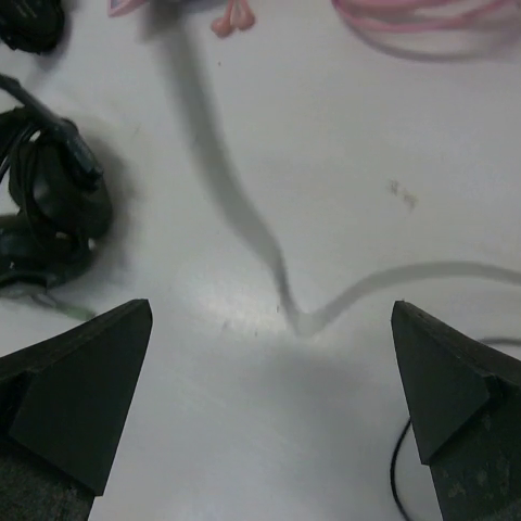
What's the range from the camera to the slim black on-ear headphones at x=40, y=249? (in metres) No need to be exact. Digits only. 0.29
Which side of the fingers is the slim black on-ear headphones at x=40, y=249 on, and how far over? (in metres) No need to be exact. Digits only. Count right as positive. -0.16
